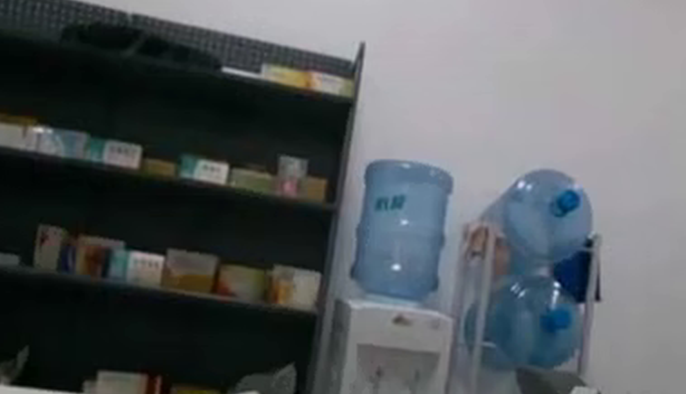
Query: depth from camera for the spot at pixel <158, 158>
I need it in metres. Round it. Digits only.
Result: 1.9
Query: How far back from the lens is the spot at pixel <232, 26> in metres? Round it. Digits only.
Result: 2.0
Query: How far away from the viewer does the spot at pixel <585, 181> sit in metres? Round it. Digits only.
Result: 2.1
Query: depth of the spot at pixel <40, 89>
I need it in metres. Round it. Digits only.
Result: 1.9
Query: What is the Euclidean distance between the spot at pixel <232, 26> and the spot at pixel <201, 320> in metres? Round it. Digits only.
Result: 0.9
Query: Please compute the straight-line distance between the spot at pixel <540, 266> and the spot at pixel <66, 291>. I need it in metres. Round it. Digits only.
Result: 1.4
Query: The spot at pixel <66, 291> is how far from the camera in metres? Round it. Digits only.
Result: 1.8
